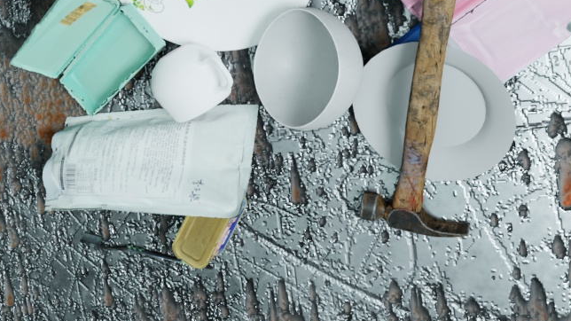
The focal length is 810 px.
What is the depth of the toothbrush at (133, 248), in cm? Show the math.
Edges: (78, 234), (181, 261)
Physical size parallel to the image plane ≈ 13.7 cm
Apparent size = sqrt((181 - 78)^2 + (261 - 234)^2) = 106 px
Distance from the camera = focal length * physical size / apparent size = 810 * 13.7 / 106 = 104.7 cm
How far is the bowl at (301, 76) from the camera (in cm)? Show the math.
Edges: (308, 7), (308, 130)
Physical size parallel to the image plane ≈ 13.8 cm
Apparent size = 130 - 7 = 123 px
Distance from the camera = focal length * physical size / apparent size = 810 * 13.8 / 123 = 90.9 cm
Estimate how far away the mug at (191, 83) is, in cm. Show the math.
Edges: (157, 101), (220, 59)
Physical size parallel to the image plane ≈ 8.9 cm
Apparent size = sqrt((220 - 157)^2 + (101 - 59)^2) = 76 px
Distance from the camera = focal length * physical size / apparent size = 810 * 8.9 / 76 = 94.9 cm
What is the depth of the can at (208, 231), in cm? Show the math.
Edges: (242, 201), (204, 267)
Physical size parallel to the image plane ≈ 9.4 cm
Apparent size = sqrt((242 - 204)^2 + (267 - 201)^2) = 76 px
Distance from the camera = focal length * physical size / apparent size = 810 * 9.4 / 76 = 100.2 cm
